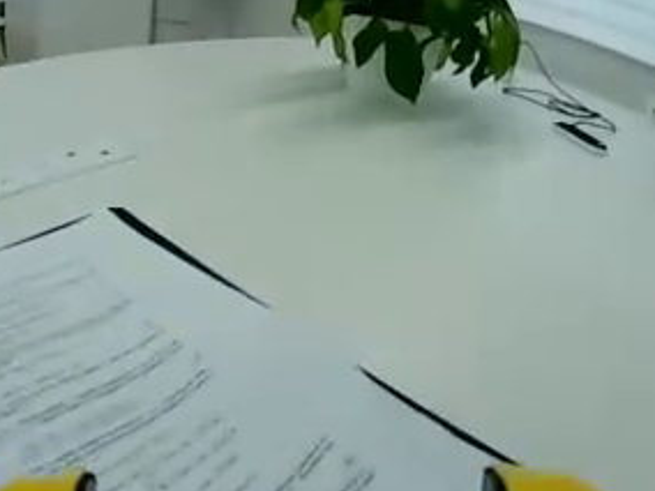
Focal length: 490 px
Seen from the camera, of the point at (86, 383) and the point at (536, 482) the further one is the point at (86, 383).
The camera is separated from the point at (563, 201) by 48 cm.
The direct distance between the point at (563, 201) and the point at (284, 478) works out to 44 cm.
